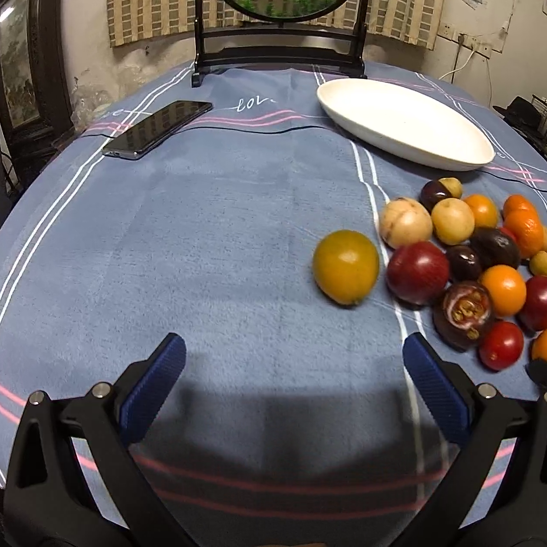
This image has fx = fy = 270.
1. How far is the yellow-green fruit seen at (345, 266) from where the picture was taken? In mm, please. No need to be exact. Reply in plain English.
Roughly 135 mm.
2. From this photo, how wide is the yellow-green fruit seen at (345, 266)? In mm, please. No need to be exact. Reply in plain English.
Probably around 38 mm.
